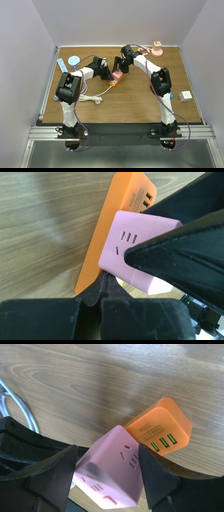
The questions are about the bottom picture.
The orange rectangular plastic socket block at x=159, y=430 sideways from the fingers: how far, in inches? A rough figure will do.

2 to the right

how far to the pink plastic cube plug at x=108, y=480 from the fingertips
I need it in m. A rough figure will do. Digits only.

0.04

